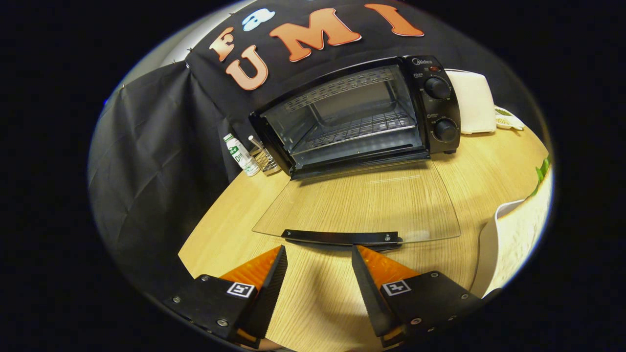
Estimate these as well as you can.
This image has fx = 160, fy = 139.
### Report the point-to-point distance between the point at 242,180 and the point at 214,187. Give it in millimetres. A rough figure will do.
466

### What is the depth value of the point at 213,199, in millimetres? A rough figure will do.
815

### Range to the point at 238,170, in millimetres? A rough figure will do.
915

